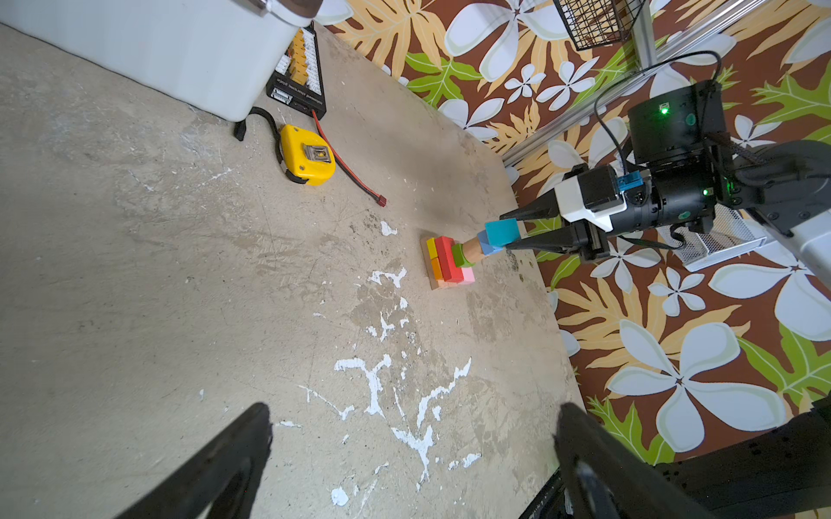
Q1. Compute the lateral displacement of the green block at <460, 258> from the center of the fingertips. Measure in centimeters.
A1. 6.9 cm right.

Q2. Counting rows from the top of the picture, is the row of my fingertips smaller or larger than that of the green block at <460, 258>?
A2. Larger.

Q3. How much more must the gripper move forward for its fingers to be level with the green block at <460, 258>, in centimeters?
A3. 29.8 cm.

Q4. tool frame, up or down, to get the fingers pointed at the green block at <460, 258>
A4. Down.

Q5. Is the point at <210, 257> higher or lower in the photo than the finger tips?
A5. Higher.

